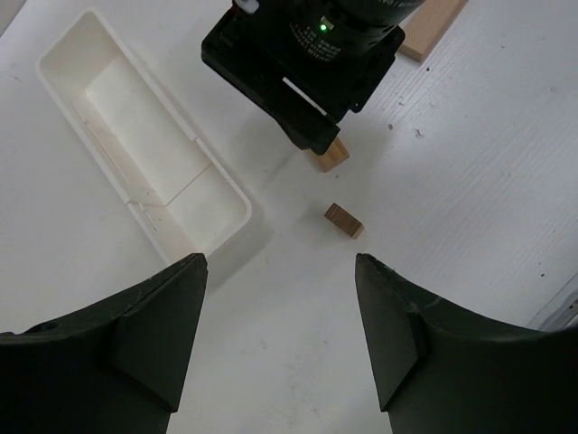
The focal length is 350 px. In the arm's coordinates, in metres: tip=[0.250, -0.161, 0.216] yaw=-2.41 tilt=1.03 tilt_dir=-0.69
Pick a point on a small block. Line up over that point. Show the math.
Small block: at (343, 220)
Going straight down, the gripper lands at: (337, 263)
Gap right in the picture ≈ 0.014 m
Gap up in the picture ≈ 0.035 m
Picture right, in the arm's axes = (cos(yaw), sin(yaw)) = (cos(-2.41), sin(-2.41)) = (-0.744, -0.668)
Picture up, in the arm's axes = (-sin(yaw), cos(yaw)) = (0.668, -0.744)
Move = gap right · picture right + gap up · picture up = 0.014 · (-0.744, -0.668) + 0.035 · (0.668, -0.744) = (0.013, -0.035) m
Target = tip + move = (0.250, -0.161) + (0.013, -0.035) = (0.263, -0.196) m
Length of the move = √(0.013² + (-0.035)²) = 0.037 m
Lined up already (within 0.02 m)? 0.037 ≥ 0.02, so no
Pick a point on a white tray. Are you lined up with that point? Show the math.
White tray: at (117, 99)
Going straight down, the gripper lands at: (337, 263)
Gap right in the picture ≈ -0.254 m
Gap up in the picture ≈ 0.196 m
Picture right, in the arm's axes = (cos(yaw), sin(yaw)) = (cos(-2.41), sin(-2.41)) = (-0.744, -0.668)
Picture up, in the arm's axes = (-sin(yaw), cos(yaw)) = (0.668, -0.744)
Move = gap right · picture right + gap up · picture up = -0.254 · (-0.744, -0.668) + 0.196 · (0.668, -0.744) = (0.320, 0.024) m
Target = tip + move = (0.250, -0.161) + (0.320, 0.024) = (0.570, -0.137) m
Length of the move = √(0.320² + 0.024²) = 0.321 m
Lined up (within 0.02 m)? 0.321 ≥ 0.02, so no
